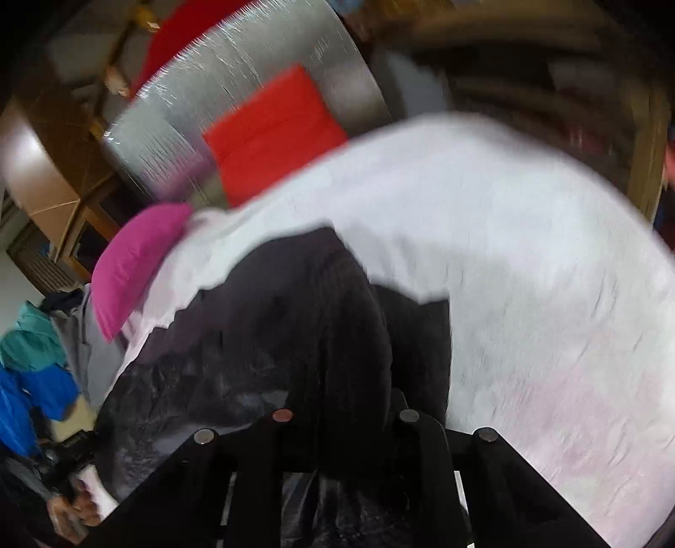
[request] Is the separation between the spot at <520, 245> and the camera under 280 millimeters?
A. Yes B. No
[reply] A
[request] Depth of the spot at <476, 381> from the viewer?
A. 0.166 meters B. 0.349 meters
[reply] A
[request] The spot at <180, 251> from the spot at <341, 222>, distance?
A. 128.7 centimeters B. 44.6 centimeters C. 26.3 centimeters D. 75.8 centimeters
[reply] B
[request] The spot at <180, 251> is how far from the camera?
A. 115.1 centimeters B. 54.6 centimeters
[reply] B
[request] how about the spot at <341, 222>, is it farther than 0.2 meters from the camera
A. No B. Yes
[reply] B
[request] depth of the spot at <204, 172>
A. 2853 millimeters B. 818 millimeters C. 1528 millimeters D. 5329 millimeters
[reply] B
